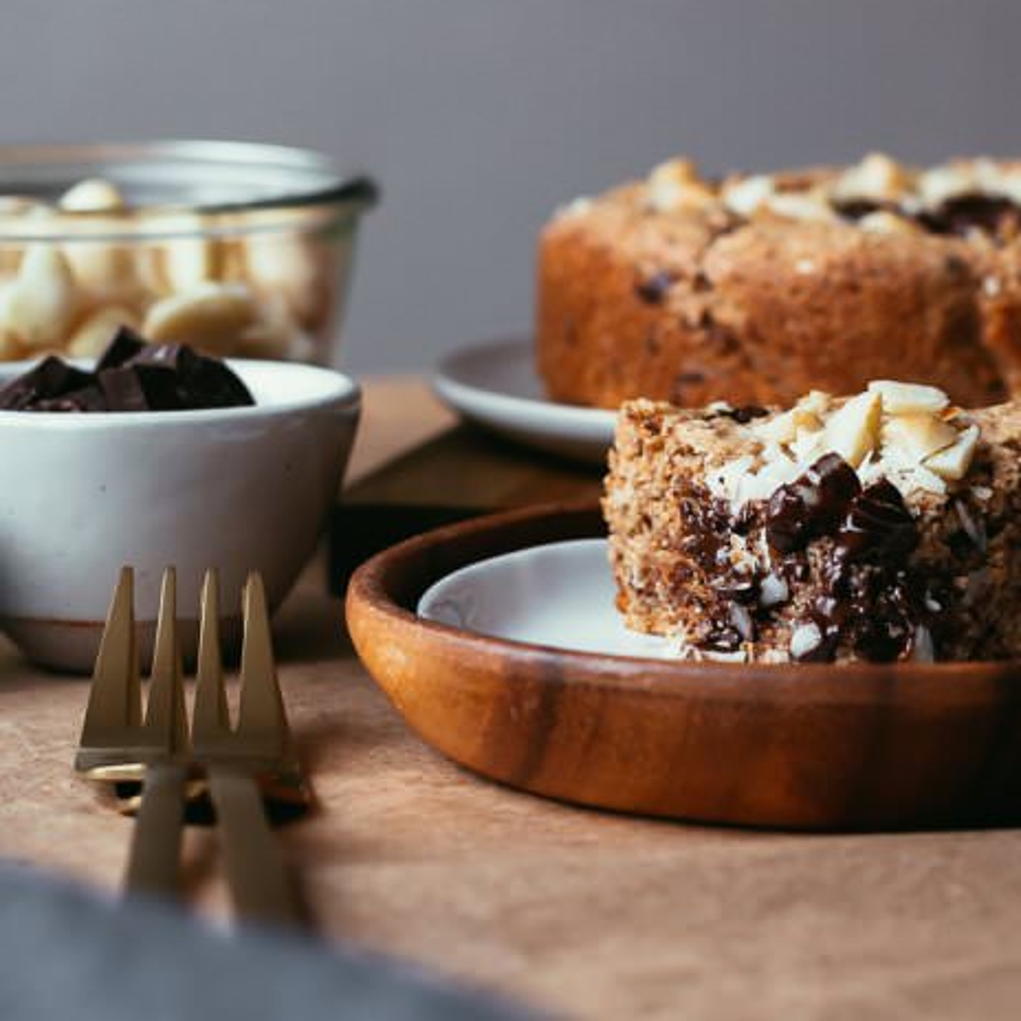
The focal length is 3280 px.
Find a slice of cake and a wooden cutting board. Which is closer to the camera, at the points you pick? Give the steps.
Slice of cake: pixel (857, 527), depth ≈ 51.9 cm
Wooden cutting board: pixel (447, 491), depth ≈ 68.0 cm
Compare the depths: 51.9 < 68.0
Answer: slice of cake
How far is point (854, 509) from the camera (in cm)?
51.9
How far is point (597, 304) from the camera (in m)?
0.772
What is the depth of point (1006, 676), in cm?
48.8
